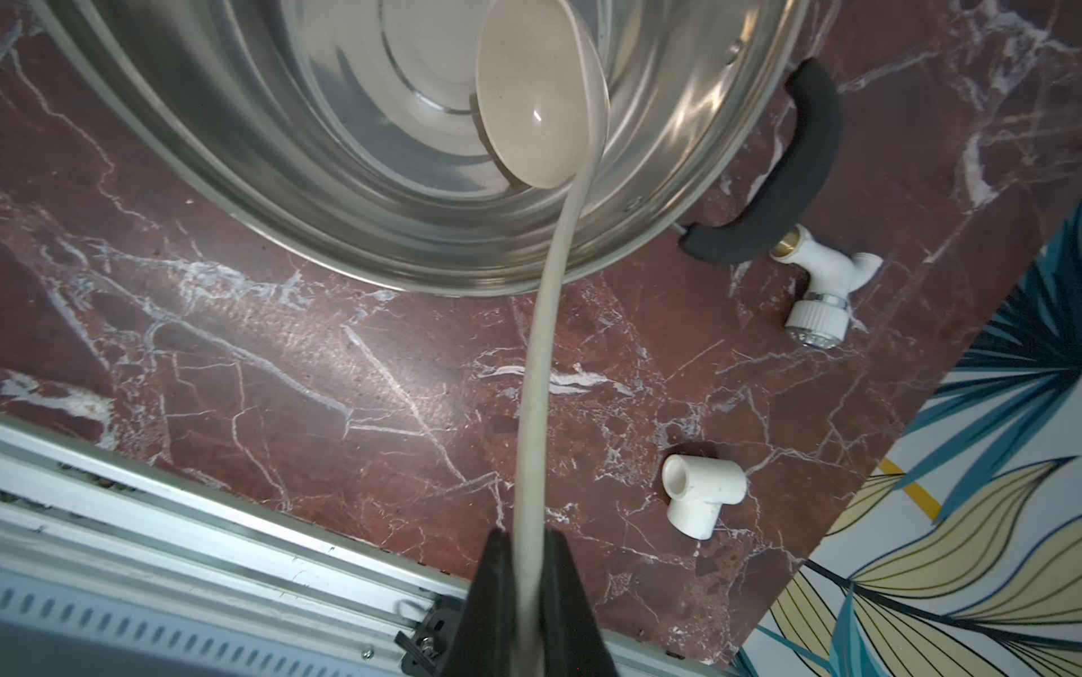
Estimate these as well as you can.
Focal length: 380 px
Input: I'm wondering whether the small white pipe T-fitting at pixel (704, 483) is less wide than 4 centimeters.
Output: No
